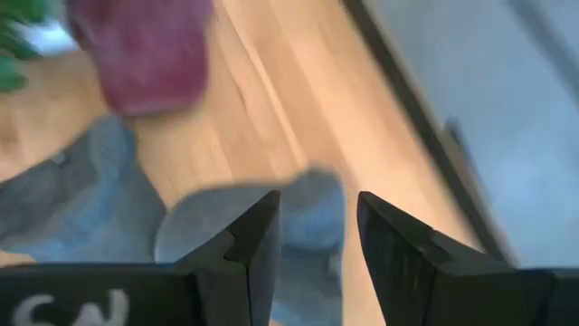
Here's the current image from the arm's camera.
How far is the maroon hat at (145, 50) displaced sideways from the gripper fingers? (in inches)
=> left 7.3 inches
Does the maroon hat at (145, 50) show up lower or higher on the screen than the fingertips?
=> higher
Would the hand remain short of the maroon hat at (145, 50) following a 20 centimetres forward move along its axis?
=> yes
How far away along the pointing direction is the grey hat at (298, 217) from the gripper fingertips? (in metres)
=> 0.197 metres
